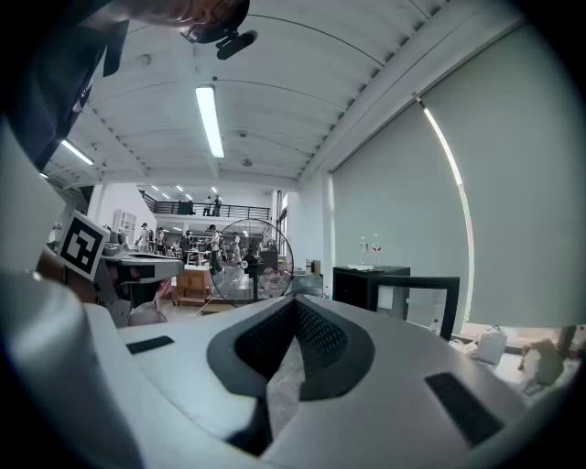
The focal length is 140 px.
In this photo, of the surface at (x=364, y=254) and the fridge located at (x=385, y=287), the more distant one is the surface at (x=364, y=254).
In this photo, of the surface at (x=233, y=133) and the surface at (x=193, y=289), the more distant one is the surface at (x=193, y=289).
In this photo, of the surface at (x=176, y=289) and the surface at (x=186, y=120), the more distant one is the surface at (x=176, y=289).
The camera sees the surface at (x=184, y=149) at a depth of 2.08 m.
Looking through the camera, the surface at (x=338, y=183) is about 2.33 m away.
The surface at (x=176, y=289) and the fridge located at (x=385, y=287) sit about 3.42 m from each other.
